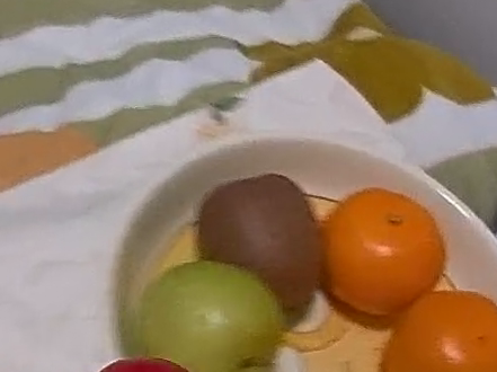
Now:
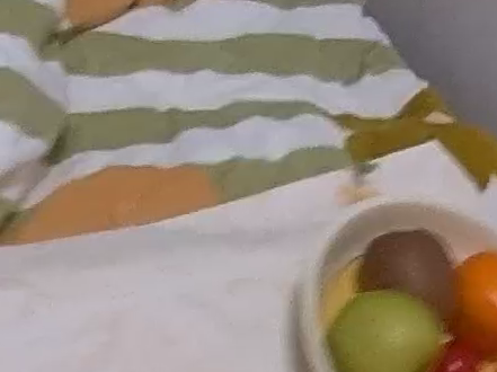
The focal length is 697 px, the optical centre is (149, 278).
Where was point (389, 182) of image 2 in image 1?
[257, 116]
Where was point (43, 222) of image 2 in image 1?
out of view
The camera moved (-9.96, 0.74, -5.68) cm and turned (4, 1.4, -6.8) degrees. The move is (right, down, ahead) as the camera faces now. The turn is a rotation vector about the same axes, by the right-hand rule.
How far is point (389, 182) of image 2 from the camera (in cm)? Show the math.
Match in image 1: (257, 116)
Lens distortion: too large to triangulate
Depth by eye ~ 44.4 cm
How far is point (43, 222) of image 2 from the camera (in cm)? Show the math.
Match in image 1: out of view, so can't triangulate
Depth by eye ~ 56.8 cm
